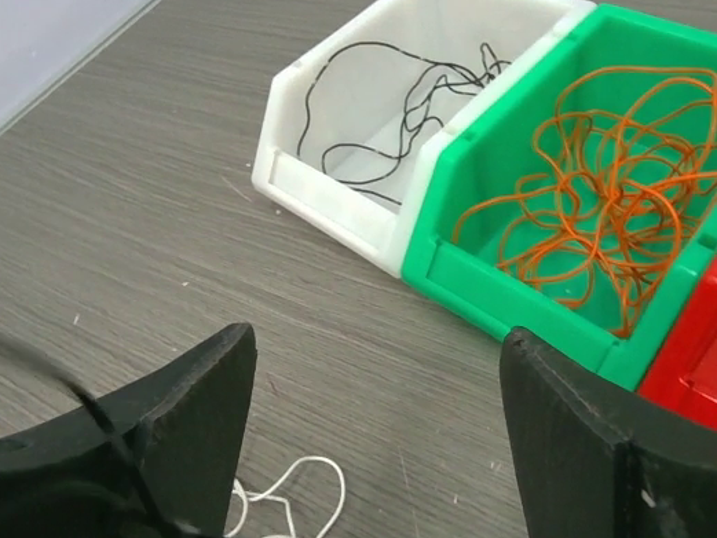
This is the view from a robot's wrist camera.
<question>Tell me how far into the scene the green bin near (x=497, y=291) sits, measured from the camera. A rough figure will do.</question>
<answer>approx. 26 centimeters</answer>
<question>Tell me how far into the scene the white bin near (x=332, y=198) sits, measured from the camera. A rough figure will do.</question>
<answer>approx. 32 centimeters</answer>
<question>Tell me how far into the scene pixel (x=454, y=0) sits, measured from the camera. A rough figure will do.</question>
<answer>approx. 37 centimeters</answer>
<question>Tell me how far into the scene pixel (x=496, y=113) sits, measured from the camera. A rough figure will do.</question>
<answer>approx. 28 centimeters</answer>
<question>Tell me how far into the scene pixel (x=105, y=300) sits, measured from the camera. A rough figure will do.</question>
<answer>approx. 37 centimeters</answer>
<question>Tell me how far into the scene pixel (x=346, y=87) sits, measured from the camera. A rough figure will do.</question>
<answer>approx. 37 centimeters</answer>
